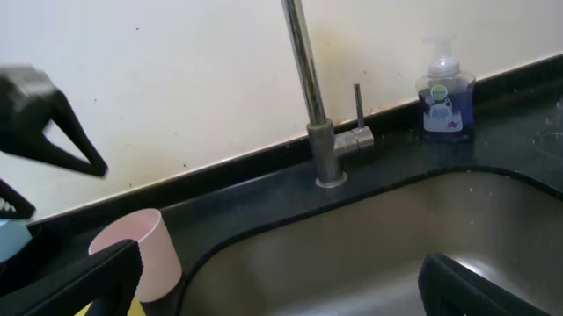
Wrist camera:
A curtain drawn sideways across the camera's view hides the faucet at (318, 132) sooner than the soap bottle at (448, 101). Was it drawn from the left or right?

left

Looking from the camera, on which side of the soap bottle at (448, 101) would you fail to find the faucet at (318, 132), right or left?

right

